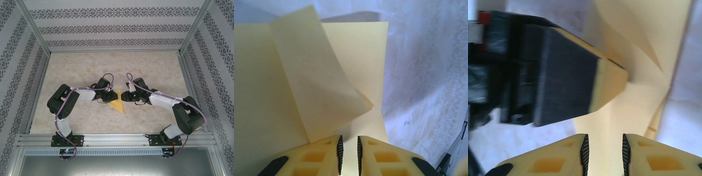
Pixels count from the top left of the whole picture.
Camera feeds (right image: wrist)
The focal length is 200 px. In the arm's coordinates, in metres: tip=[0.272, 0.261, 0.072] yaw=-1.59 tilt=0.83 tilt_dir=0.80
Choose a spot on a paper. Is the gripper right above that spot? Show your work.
Paper: pixel (648, 43)
Where the gripper would land: (658, 122)
Error right in the image ≈ -0.006 m
Error up in the image ≈ 0.059 m
Image right, in the arm's axes = (cos(yaw), sin(yaw)) = (cos(-1.59), sin(-1.59)) = (-0.019, -1.000)
Image up, in the arm's axes = (-sin(yaw), cos(yaw)) = (1.000, -0.019)
Move = error right × image right + error up × image up = -0.006 × (-0.019, -1.000) + 0.059 × (1.000, -0.019) = (0.059, 0.005) m
Goal = tip + move = (0.272, 0.261) + (0.059, 0.005) = (0.331, 0.266) m
Distance to move = √(0.059² + 0.005²) = 0.059 m
Lined up (within 0.02 m)? 0.059 ≥ 0.02, so no
